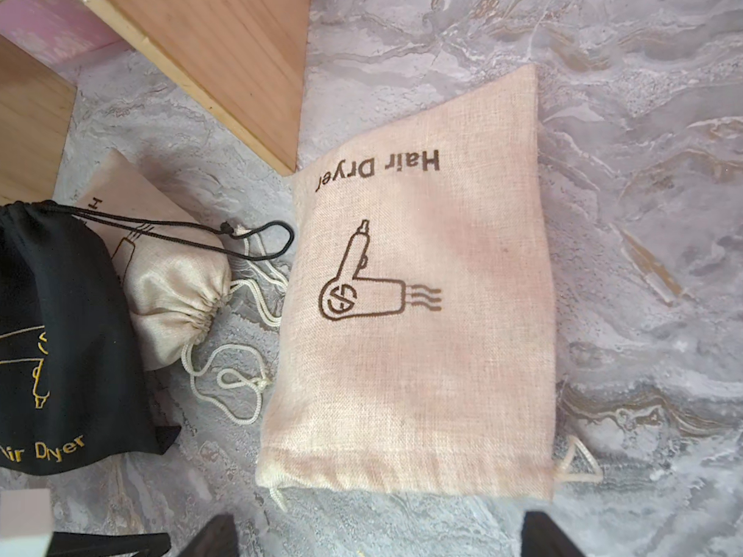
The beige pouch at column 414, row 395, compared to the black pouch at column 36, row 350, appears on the right side in the image.
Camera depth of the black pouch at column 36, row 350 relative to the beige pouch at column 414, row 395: farther.
